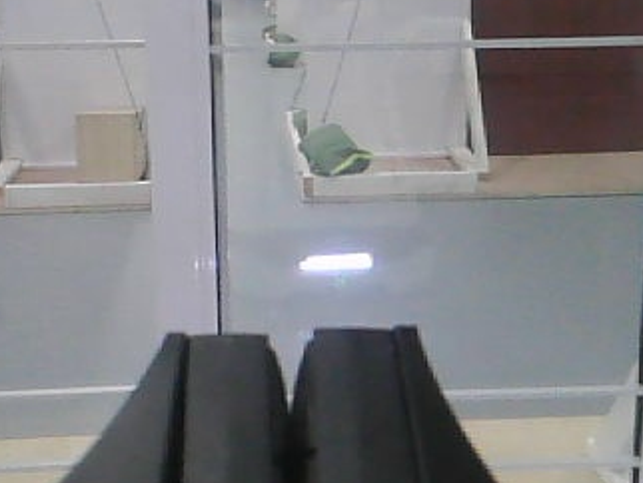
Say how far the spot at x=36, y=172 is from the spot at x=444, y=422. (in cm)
Approximately 122.5 centimetres.
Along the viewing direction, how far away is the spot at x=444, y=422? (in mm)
Approximately 103 millimetres.
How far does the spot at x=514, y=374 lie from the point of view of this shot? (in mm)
Approximately 1377 millimetres.
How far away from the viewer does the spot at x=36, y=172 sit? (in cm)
Approximately 126.2 centimetres.
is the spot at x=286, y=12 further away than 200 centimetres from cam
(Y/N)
N.
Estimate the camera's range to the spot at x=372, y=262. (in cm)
Approximately 131.6 centimetres.
